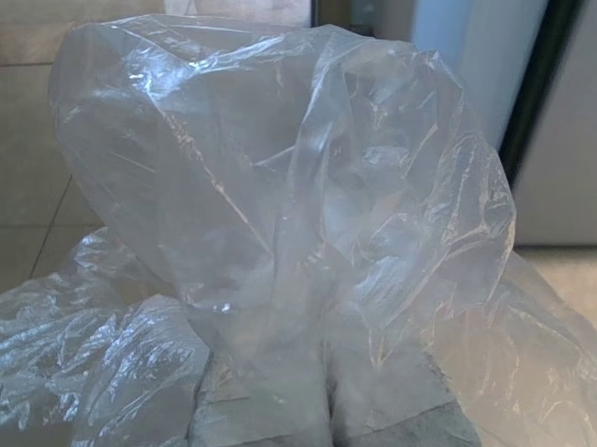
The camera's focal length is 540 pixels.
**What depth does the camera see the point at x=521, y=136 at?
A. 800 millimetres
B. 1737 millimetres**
A

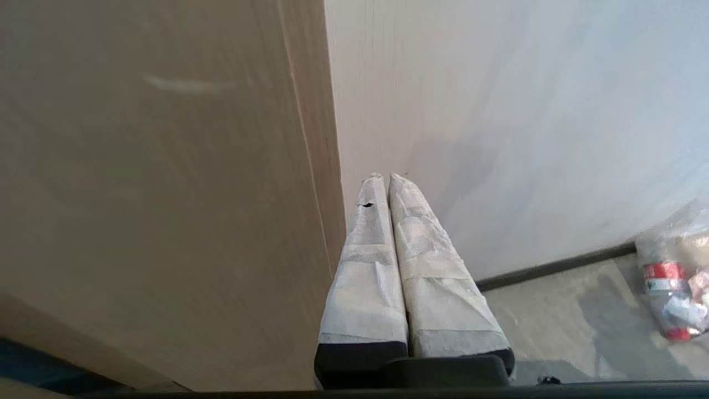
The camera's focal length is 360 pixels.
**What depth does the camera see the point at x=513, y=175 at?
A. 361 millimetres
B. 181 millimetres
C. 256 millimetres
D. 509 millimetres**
D

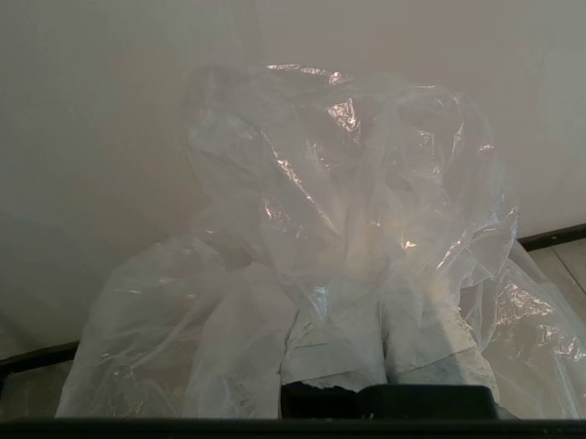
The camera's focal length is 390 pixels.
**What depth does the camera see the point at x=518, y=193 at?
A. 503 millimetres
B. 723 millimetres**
B

